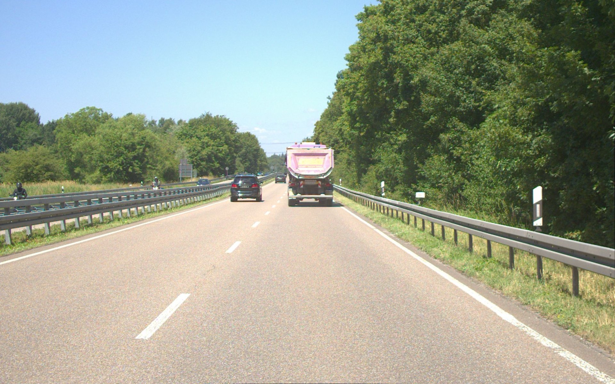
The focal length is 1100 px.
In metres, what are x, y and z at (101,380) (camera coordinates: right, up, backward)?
(-1.51, -1.42, -8.10)

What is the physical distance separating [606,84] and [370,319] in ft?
21.7

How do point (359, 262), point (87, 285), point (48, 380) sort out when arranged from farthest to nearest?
point (359, 262) → point (87, 285) → point (48, 380)

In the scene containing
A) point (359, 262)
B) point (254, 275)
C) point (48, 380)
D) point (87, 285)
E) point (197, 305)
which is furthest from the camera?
point (359, 262)

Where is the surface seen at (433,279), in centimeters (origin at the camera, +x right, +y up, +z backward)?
(194, -137, -1661)

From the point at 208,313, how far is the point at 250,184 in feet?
188

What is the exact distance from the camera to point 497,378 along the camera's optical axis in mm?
8417

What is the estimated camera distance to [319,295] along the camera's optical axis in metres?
14.1

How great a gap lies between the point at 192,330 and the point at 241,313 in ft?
5.04

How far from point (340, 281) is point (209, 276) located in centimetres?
205

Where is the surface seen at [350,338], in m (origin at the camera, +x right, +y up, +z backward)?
(0.42, -1.41, -10.41)

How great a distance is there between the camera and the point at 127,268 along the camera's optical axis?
18002 mm

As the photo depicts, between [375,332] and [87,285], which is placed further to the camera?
[87,285]

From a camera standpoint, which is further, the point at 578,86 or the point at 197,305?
the point at 578,86

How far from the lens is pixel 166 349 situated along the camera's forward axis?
9.62 m

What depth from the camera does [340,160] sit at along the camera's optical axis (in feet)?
190

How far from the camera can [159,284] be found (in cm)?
1534

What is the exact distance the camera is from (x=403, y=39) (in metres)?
47.8

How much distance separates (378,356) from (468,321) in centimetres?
262

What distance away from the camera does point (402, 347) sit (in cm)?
992

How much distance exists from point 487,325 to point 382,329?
1.18 meters

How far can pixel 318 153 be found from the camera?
58.2 meters
